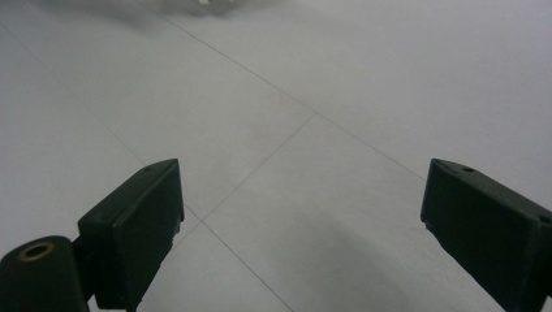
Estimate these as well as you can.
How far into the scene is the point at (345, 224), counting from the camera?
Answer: 138 millimeters
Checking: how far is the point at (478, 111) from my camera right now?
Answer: 173 millimeters
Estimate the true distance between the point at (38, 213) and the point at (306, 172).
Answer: 141 millimeters
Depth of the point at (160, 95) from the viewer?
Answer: 185 millimeters
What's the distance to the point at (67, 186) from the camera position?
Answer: 152 millimeters
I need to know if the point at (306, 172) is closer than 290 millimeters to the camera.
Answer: Yes
